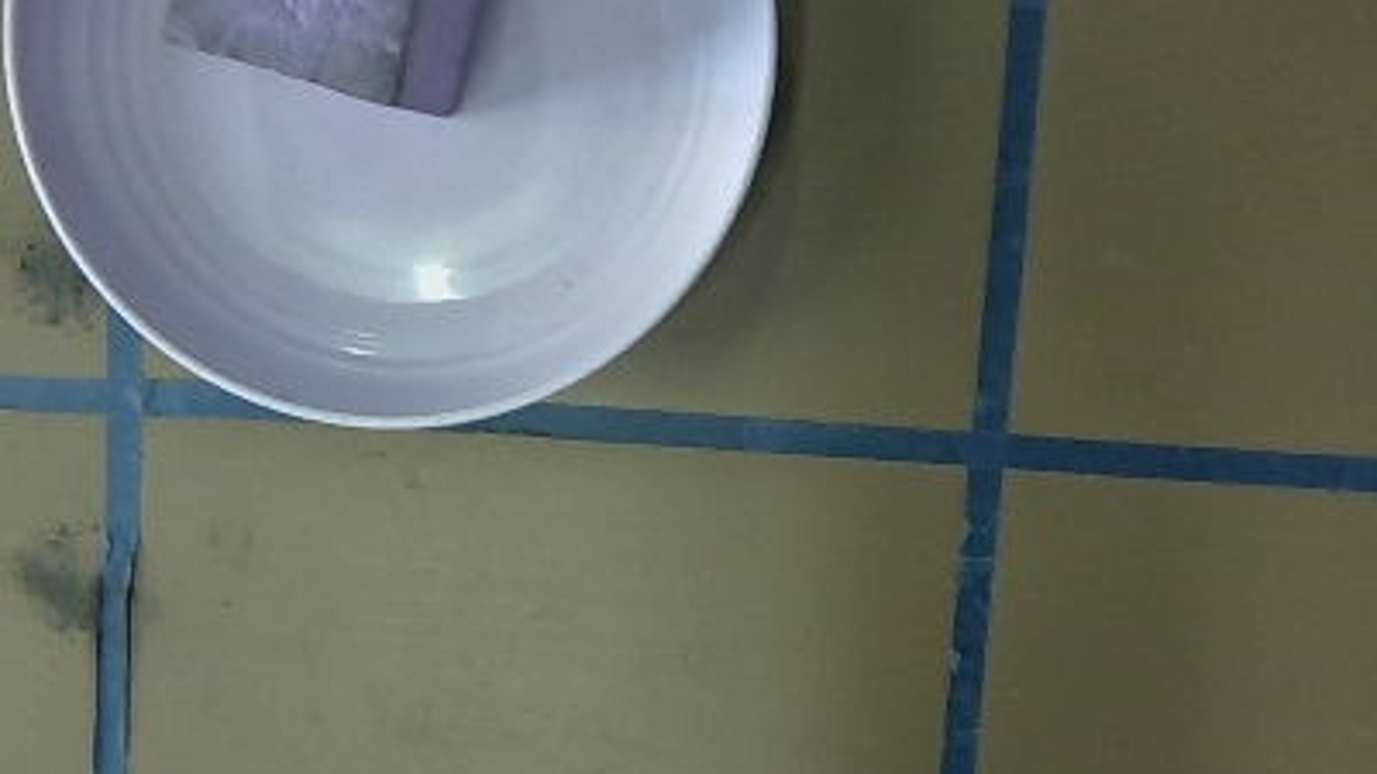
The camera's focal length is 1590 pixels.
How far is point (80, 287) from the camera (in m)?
0.443
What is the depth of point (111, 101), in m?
0.425
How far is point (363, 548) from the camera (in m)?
0.447
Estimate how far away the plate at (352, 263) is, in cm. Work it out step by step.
True size ≈ 19.8 cm
Edges: (5, 34), (772, 34)
Size in pixels = 772 − 5 = 767 px
Depth = focal length × true size ÷ size in pixels = 1590 × 19.8 ÷ 767 = 41.0 cm
